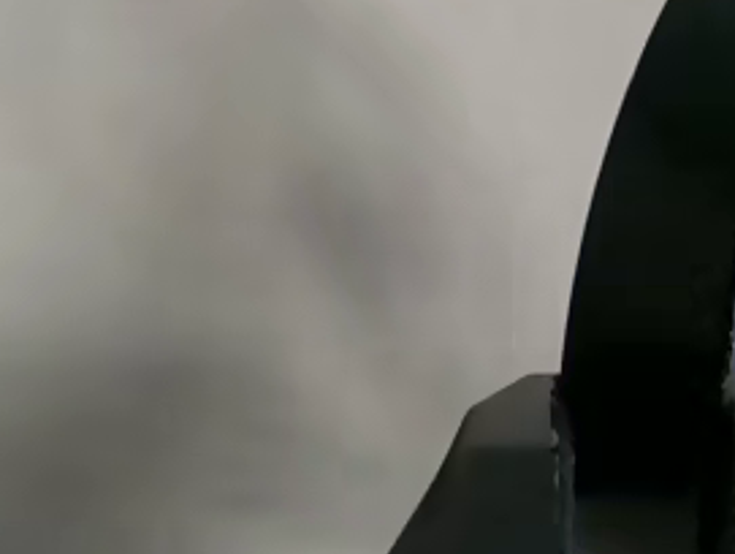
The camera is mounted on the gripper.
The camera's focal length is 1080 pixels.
> Distance from camera to the spot at (269,183): does it exceed 0.4 meters?
no
> If I'm looking through this camera, how far away is the spot at (88,297)? A rough figure will do. Tell me briefly.
0.13 meters, roughly.
> The spot at (193,226) — depth? A rough figure will do. Answer in a sentence.
I'd estimate 0.15 meters.
